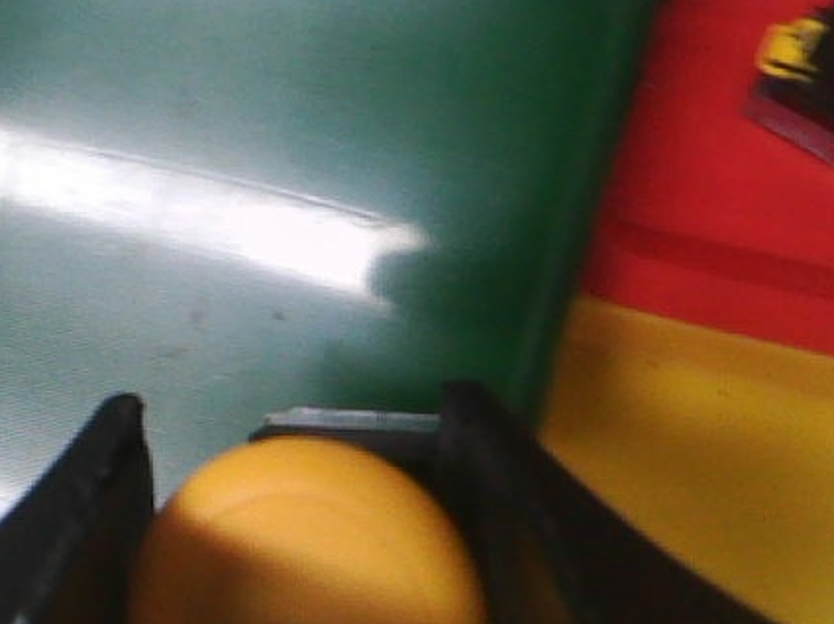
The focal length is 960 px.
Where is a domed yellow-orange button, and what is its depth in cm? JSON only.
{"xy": [303, 570], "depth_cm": 8.6}
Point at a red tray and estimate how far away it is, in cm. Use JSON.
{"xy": [730, 230], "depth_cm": 26.7}
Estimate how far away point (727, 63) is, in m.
0.27
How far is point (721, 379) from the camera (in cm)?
26.4
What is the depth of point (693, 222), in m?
0.27
